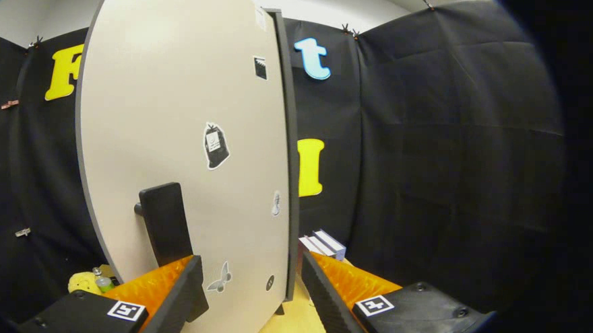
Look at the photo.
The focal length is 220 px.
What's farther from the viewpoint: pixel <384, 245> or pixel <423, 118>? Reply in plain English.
Pixel <384, 245> is deeper.
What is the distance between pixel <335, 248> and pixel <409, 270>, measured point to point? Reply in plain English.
About 54.9 cm apart.
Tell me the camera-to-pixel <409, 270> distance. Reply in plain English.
Pixel <409, 270> sits about 77.1 cm away.
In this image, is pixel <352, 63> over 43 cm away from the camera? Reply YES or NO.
YES.
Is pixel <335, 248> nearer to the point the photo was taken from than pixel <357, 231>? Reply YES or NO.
YES.
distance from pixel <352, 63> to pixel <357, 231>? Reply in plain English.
Estimated: 92.4 cm.
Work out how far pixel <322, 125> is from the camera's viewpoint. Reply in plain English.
Estimated at 91.2 cm.
